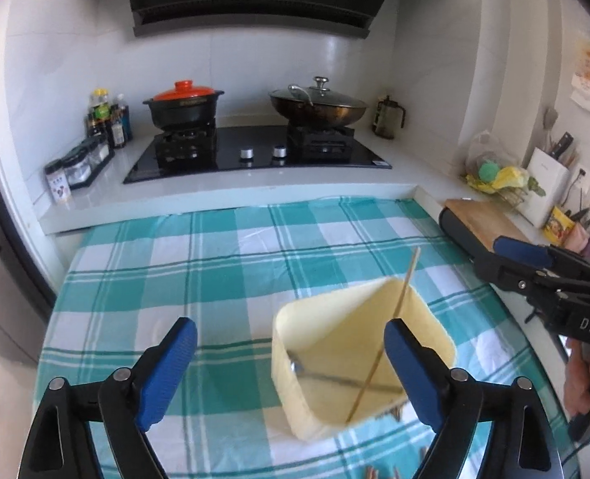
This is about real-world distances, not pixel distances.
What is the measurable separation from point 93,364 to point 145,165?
548 mm

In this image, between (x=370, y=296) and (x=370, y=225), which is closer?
(x=370, y=296)

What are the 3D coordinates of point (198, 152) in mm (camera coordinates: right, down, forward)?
(-276, -253, 681)

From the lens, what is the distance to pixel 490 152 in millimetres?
647

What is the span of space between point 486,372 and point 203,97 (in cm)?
89.0

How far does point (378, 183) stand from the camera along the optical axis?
2.058ft

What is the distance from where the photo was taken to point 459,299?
1.347 ft

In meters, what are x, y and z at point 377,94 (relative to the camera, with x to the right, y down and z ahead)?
(0.381, -0.673, 1.015)

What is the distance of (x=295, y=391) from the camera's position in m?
0.186

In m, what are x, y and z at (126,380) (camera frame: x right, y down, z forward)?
(-0.056, 0.047, 0.063)

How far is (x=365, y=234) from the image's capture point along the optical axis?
54.0cm

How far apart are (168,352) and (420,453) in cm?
32.6

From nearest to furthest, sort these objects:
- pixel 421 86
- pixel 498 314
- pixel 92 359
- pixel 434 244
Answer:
pixel 92 359 < pixel 498 314 < pixel 434 244 < pixel 421 86

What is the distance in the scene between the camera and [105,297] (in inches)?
13.64

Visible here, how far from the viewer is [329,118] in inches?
26.82

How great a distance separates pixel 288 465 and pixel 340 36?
1276 mm

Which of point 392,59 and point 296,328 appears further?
point 392,59

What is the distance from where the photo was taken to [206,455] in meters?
0.199

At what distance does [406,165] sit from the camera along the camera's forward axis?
0.780m

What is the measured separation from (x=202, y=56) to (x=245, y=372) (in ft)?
3.379

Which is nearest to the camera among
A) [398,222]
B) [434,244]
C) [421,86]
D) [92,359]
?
[92,359]

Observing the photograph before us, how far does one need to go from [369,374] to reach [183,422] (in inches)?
9.41
